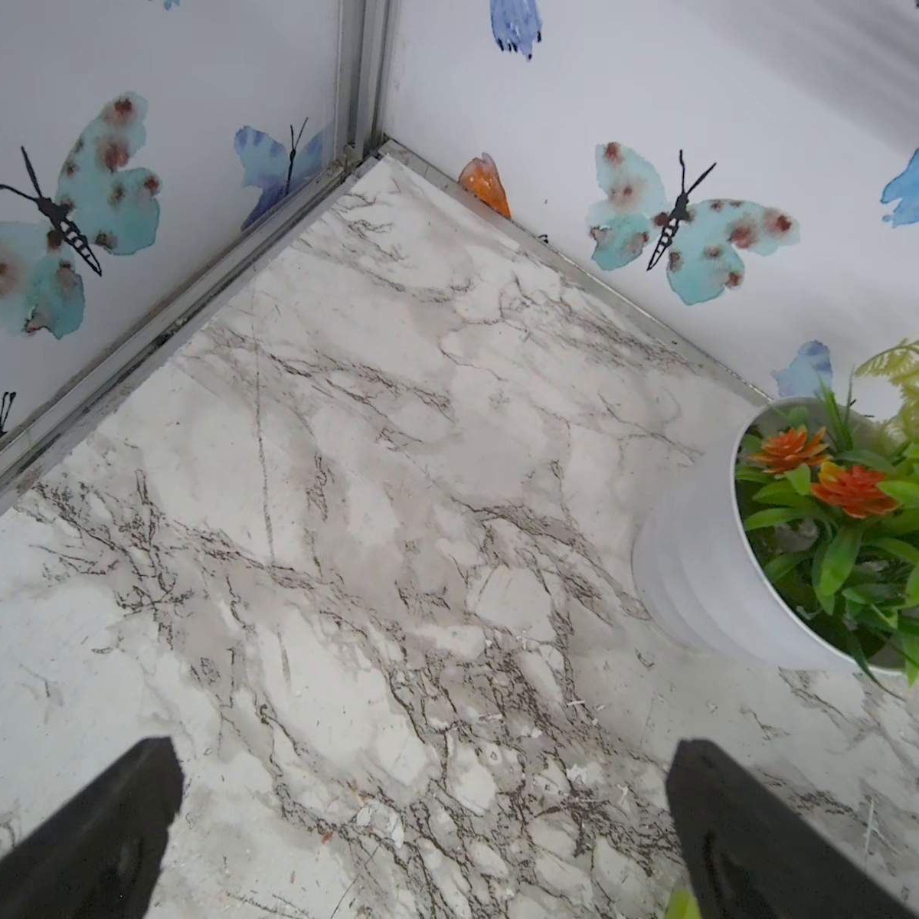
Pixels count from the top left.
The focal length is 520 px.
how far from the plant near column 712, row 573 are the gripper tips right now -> 21 cm
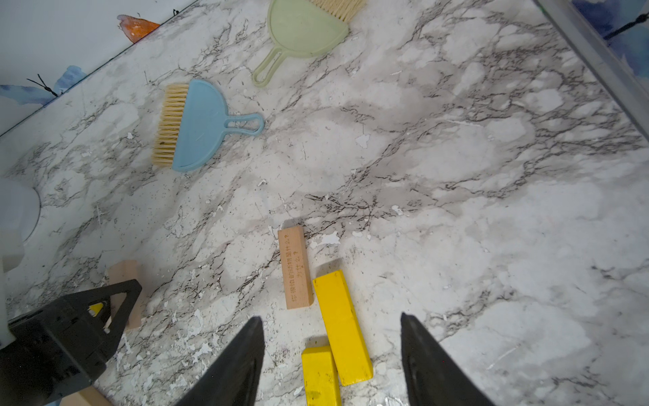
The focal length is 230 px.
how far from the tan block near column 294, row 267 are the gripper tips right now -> 14 cm
